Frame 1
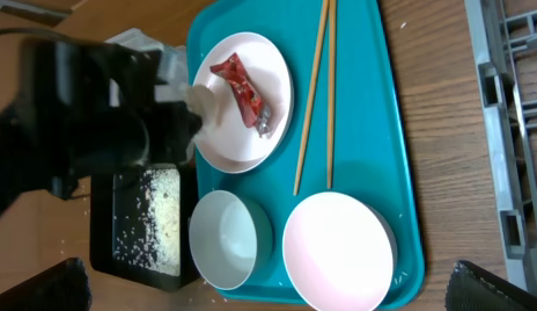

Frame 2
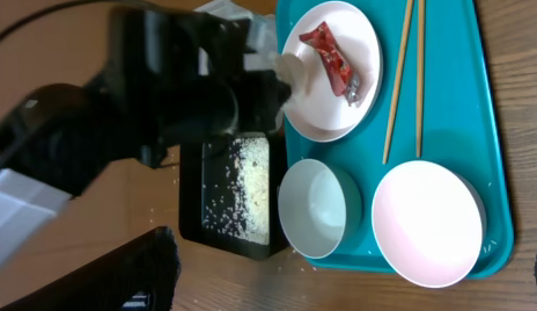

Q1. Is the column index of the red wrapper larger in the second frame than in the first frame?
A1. yes

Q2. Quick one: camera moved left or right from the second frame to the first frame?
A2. right

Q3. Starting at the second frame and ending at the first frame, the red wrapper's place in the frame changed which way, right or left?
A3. left

